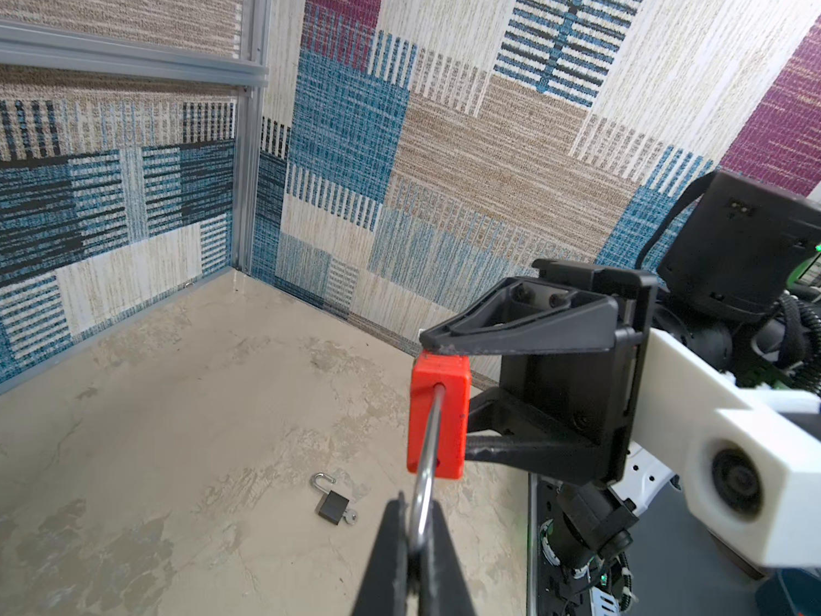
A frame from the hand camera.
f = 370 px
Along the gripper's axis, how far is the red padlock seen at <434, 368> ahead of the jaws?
5cm.
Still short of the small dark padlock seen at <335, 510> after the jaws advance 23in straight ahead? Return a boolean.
False
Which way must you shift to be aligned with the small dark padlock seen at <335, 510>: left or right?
Left.
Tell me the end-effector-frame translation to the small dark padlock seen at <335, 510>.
Left: 10cm, then down: 34cm, then forward: 26cm.
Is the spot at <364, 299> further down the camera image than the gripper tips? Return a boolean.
False.
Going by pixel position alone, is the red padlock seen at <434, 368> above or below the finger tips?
Above.
